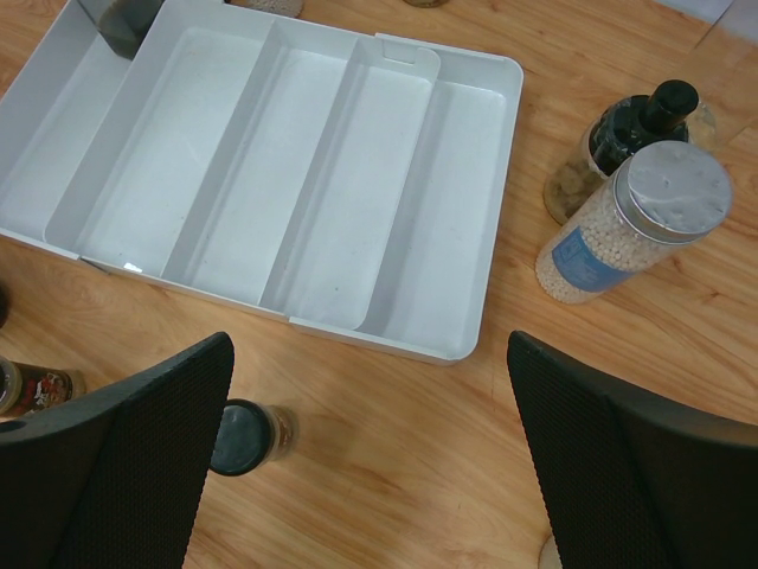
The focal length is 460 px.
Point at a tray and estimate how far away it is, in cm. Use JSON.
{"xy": [301, 172], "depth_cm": 40.9}
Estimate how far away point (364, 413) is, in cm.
35.4
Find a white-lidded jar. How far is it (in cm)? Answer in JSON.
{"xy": [667, 196], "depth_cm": 24.1}
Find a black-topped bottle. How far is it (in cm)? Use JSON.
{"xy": [641, 121], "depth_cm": 28.9}
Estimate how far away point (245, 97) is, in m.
0.419
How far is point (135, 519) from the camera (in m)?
0.089
